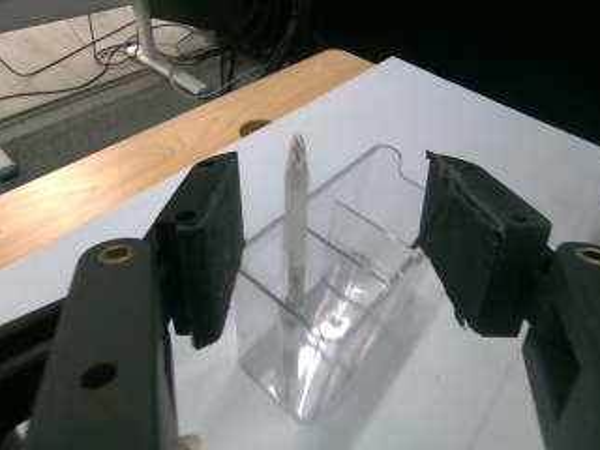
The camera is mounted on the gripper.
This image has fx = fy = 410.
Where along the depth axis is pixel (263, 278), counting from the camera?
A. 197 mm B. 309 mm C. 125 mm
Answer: A
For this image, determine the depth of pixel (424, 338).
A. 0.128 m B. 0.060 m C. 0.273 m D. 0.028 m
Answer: C
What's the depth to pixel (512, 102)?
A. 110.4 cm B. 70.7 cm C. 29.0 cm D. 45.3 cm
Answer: A
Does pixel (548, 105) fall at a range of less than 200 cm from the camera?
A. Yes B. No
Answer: A
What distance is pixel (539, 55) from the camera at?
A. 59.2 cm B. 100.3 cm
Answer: B
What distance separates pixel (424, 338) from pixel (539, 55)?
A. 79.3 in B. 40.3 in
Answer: B
